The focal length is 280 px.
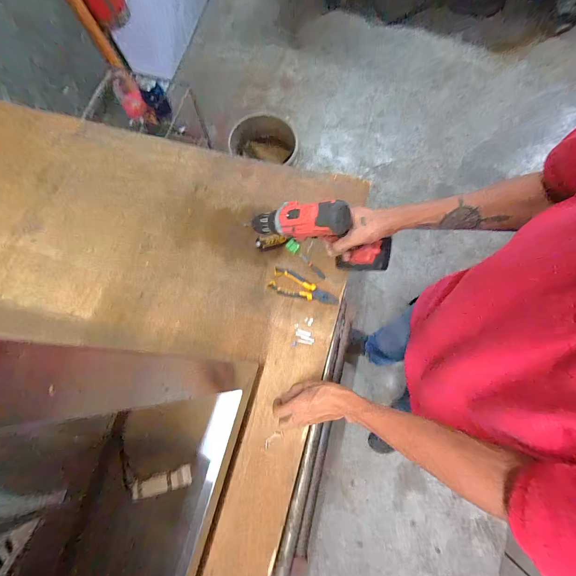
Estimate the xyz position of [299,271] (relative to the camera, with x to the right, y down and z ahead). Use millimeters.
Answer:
(29, -39, 664)

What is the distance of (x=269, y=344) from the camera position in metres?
0.636

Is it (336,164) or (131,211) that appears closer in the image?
(131,211)

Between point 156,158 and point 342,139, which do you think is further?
point 342,139

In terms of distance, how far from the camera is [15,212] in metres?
0.723

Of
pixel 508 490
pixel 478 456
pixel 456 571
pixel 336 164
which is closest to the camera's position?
pixel 508 490

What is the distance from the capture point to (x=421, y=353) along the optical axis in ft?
1.625

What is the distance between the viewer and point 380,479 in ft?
3.935

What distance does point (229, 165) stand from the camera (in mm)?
725

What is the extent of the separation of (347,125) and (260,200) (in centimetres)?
124.4

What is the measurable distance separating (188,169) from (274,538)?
0.862 metres

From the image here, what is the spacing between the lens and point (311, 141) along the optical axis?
1.691 meters

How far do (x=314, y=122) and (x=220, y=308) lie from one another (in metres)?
1.455

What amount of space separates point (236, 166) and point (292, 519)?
816mm

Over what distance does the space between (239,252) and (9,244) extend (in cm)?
55.5

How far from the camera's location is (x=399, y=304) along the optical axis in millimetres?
1421

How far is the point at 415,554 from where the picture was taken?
1134 millimetres

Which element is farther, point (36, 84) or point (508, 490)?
point (36, 84)

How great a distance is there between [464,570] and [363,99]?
7.793 feet

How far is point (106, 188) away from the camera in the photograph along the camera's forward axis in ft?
2.417

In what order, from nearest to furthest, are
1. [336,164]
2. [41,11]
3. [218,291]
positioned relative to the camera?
[218,291]
[41,11]
[336,164]

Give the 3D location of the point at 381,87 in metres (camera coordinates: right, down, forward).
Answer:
(0.569, -1.220, 1.689)

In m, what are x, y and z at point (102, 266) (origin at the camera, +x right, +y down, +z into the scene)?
(-0.446, -0.053, 0.696)
